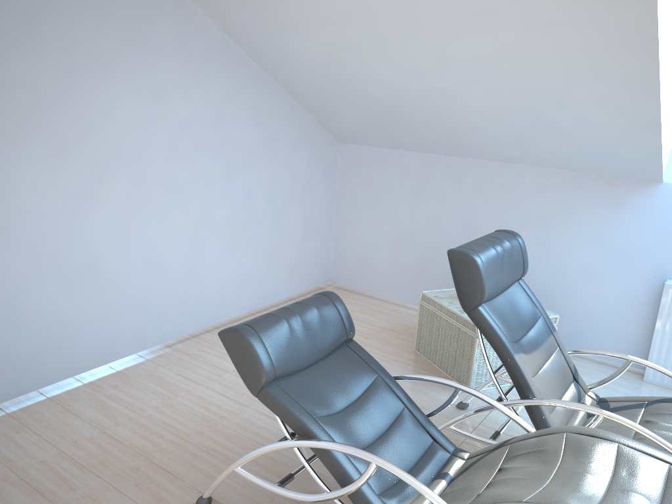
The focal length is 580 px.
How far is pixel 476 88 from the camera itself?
3.85m

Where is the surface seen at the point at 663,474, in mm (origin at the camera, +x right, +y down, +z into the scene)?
(1196, 815, 2128)

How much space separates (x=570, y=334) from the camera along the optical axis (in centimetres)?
483

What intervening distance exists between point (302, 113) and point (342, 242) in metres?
1.42

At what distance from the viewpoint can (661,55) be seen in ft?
9.75

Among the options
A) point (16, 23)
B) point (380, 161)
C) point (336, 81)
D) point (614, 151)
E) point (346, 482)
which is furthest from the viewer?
point (380, 161)

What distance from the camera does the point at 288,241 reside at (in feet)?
17.9

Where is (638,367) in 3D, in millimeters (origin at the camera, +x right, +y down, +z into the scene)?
(2377, 904, 4567)

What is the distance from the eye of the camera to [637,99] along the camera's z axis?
3354mm

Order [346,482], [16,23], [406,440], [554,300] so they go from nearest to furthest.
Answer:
1. [346,482]
2. [406,440]
3. [16,23]
4. [554,300]

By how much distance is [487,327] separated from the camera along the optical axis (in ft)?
9.51

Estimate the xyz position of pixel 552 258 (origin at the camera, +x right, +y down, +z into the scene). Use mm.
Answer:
(1791, 57, 4806)

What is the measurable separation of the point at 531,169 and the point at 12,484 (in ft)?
13.6

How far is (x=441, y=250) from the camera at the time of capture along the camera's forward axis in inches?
212

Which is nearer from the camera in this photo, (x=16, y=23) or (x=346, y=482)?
(x=346, y=482)

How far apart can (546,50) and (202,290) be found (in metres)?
3.03

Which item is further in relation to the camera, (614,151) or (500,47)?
(614,151)

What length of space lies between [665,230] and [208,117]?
3494 mm

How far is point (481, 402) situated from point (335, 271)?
2513 mm

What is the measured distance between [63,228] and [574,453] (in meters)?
3.07

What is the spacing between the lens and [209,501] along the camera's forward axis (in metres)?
2.80

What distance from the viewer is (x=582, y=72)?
3.28m
